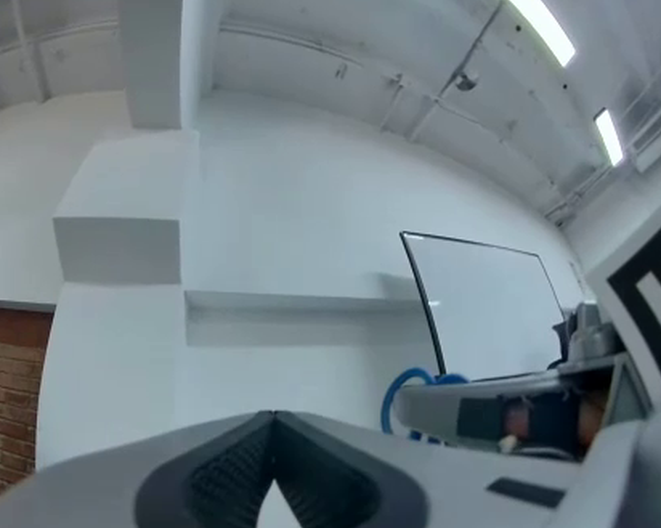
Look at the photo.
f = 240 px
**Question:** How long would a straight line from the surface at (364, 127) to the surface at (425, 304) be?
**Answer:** Approx. 1705 millimetres

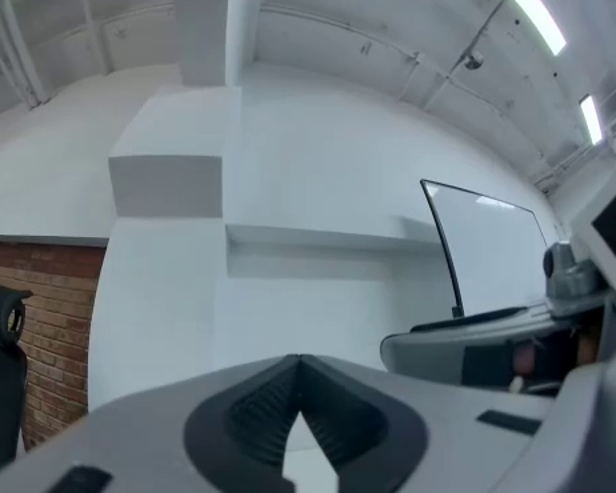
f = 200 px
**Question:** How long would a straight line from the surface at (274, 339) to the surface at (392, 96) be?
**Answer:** Approx. 2344 millimetres

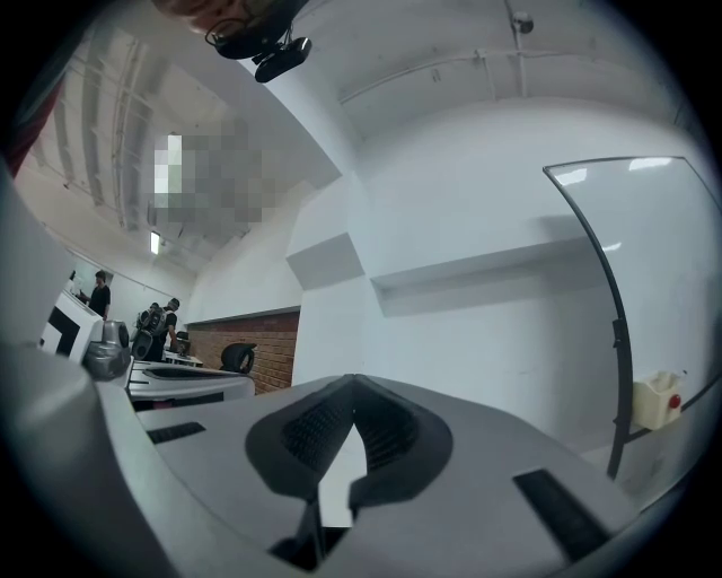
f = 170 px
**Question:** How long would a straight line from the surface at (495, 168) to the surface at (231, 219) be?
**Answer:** Approx. 3023 millimetres

